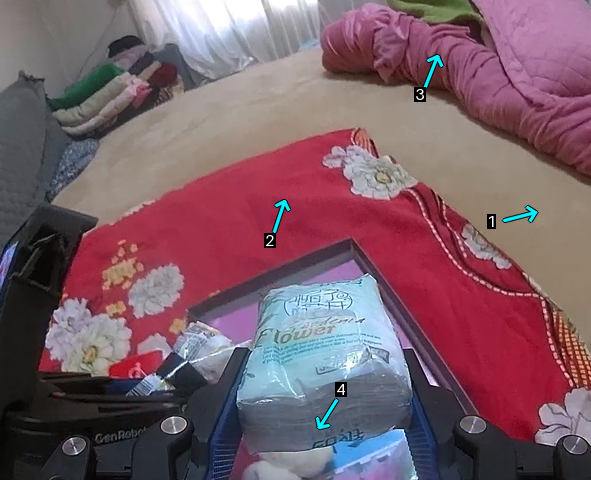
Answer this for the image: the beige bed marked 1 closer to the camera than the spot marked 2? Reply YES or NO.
YES
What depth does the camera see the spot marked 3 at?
71.3 cm
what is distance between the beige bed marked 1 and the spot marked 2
37.7 cm
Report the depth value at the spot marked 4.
9.3 cm
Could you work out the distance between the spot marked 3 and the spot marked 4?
85.8 cm
